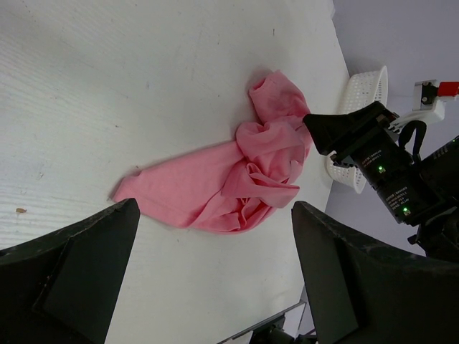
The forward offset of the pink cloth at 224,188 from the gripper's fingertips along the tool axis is 16.1 centimetres.
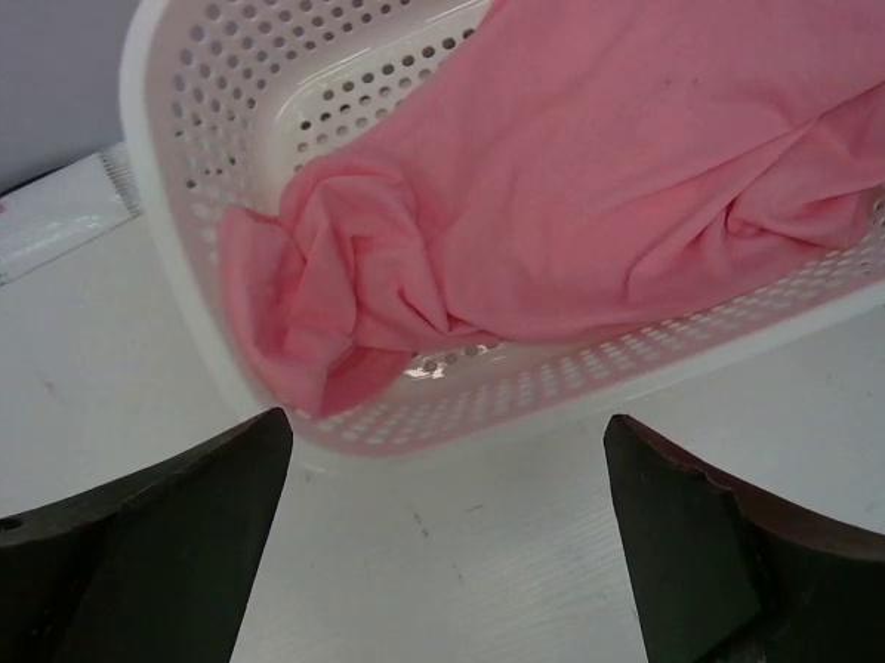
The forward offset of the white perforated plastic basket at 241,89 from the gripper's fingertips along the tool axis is 21.2 centimetres.
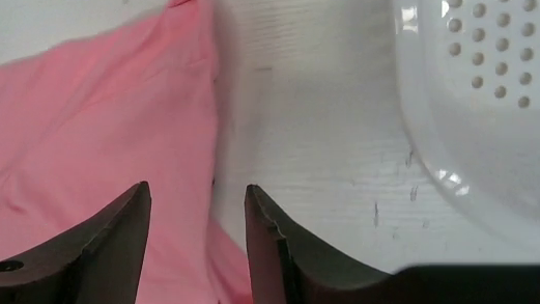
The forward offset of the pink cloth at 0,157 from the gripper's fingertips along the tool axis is 11.0 centimetres.
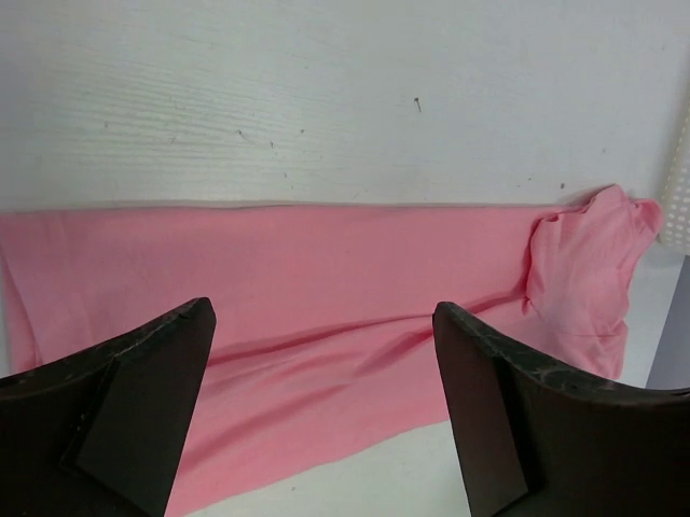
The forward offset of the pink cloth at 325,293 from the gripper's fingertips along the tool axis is 8.0 centimetres.
